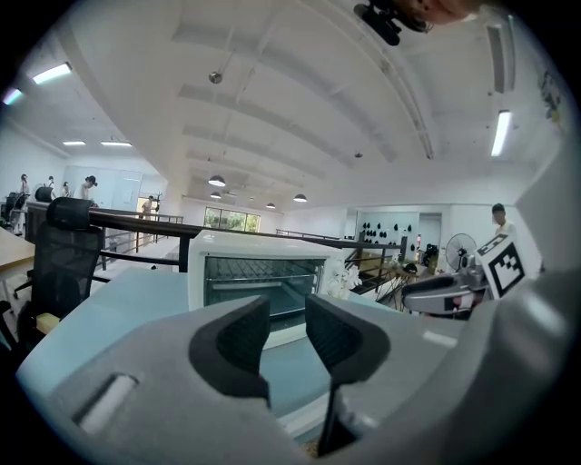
The depth of the spot at pixel [287, 334] is 1 foot.
When the spot at pixel [295, 343] and the spot at pixel [255, 212] are compared by camera distance, the farther is the spot at pixel [255, 212].
In terms of distance to the camera, between the spot at pixel [383, 195] and the spot at pixel [247, 121] the larger belongs to the spot at pixel [383, 195].
The spot at pixel [234, 210] sits 20 feet from the camera.
The image puts the spot at pixel [274, 143] at a depth of 12 feet.
As the crow flies, the spot at pixel [287, 334] to the spot at pixel [234, 210] is 21 feet.
Straight-line distance, the spot at pixel [255, 212] to the spot at pixel [247, 121]: 13 feet.
